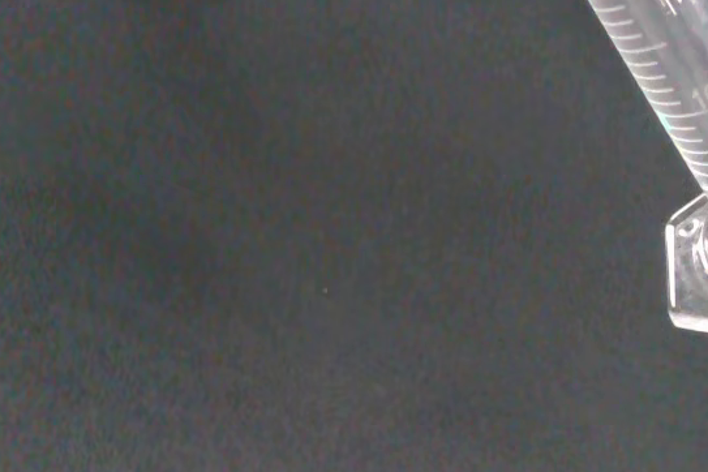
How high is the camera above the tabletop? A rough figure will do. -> 0.25 meters
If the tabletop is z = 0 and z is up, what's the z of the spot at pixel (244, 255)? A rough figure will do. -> 0.00 meters
